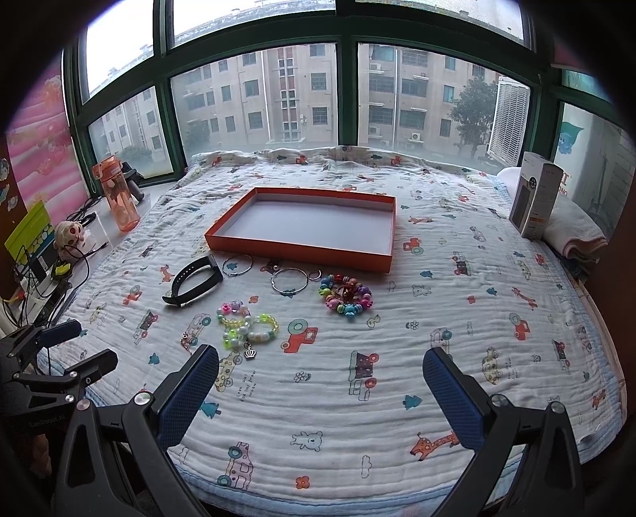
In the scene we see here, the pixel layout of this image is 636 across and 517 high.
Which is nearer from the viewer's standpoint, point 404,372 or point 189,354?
point 404,372

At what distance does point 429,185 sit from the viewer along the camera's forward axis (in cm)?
54.1

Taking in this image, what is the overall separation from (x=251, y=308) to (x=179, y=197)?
0.485 metres

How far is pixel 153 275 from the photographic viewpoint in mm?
350

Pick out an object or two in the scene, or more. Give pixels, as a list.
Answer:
- upright white carton [537, 201]

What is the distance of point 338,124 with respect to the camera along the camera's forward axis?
60.6 centimetres

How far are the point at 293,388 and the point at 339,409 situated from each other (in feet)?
0.159

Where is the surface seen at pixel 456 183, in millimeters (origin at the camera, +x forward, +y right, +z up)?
(555, 371, 250)

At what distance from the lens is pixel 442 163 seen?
612 mm

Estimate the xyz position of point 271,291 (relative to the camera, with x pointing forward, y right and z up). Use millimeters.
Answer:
(316, -63, -21)

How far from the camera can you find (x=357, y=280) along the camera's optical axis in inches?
12.82

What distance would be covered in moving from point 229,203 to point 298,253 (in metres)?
0.284

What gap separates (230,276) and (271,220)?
154 millimetres

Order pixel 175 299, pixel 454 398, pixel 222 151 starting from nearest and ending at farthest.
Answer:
pixel 454 398
pixel 175 299
pixel 222 151

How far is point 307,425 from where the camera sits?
0.619 ft

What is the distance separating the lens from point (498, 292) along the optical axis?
0.291 meters

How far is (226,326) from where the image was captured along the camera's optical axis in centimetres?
27.5

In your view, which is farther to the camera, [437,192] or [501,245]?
[437,192]
